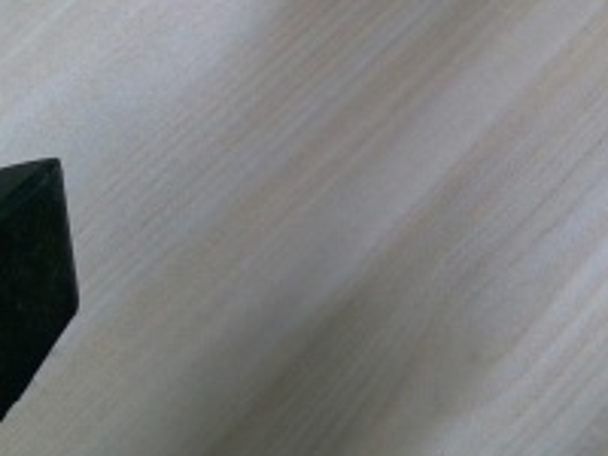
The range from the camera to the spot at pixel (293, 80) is 16.0 cm.
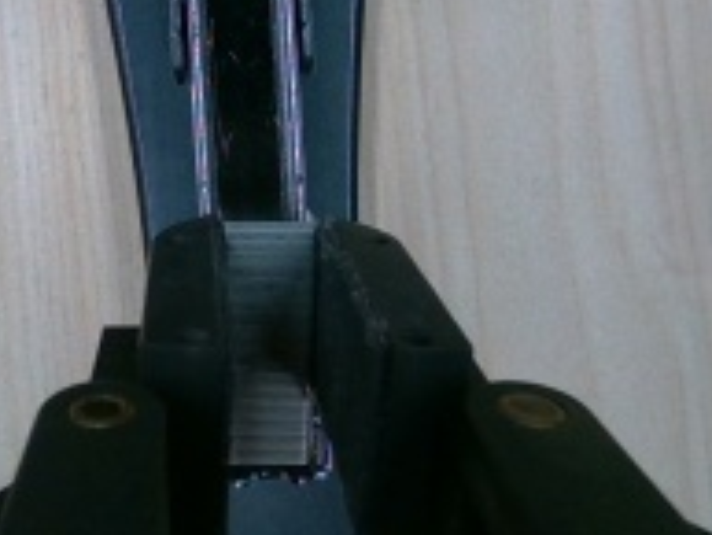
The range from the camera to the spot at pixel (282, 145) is 11.2 cm.
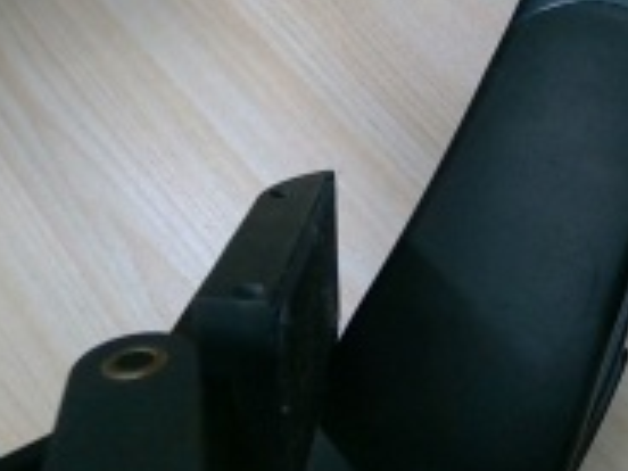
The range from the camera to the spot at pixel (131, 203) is 22.4 cm.
